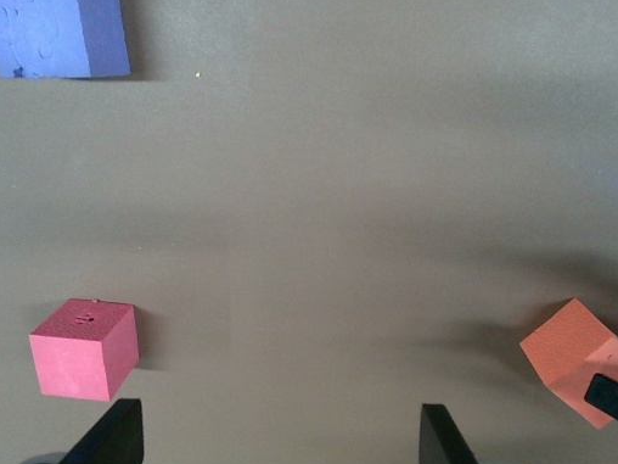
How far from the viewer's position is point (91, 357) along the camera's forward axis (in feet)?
1.212

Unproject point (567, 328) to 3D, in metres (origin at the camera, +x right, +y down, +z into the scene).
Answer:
(0.203, 0.076, 0.364)

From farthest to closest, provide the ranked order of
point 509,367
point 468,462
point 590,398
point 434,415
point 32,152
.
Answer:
point 509,367
point 32,152
point 590,398
point 434,415
point 468,462

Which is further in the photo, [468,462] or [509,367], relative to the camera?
[509,367]

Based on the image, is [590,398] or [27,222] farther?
[27,222]

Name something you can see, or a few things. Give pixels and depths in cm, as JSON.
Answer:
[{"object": "pinkish-red cube", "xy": [85, 348], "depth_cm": 36.7}, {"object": "orange block", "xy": [582, 356], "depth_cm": 33.5}, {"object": "purple-blue cube", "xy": [46, 23], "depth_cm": 28.7}]

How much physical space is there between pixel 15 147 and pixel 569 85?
16.49 inches

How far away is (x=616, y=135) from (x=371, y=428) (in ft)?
1.051

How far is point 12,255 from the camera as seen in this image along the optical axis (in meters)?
0.410

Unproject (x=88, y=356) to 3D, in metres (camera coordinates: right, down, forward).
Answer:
(-0.175, 0.099, 0.369)

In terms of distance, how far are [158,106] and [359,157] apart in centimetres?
15.5

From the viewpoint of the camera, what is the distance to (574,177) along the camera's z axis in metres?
0.349

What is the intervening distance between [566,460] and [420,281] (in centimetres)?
24.1

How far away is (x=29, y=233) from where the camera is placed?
0.401 meters

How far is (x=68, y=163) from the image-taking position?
37.7cm

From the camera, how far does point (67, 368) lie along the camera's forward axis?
0.376m

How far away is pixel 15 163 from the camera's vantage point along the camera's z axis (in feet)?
1.248

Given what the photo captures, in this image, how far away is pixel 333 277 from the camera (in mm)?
392
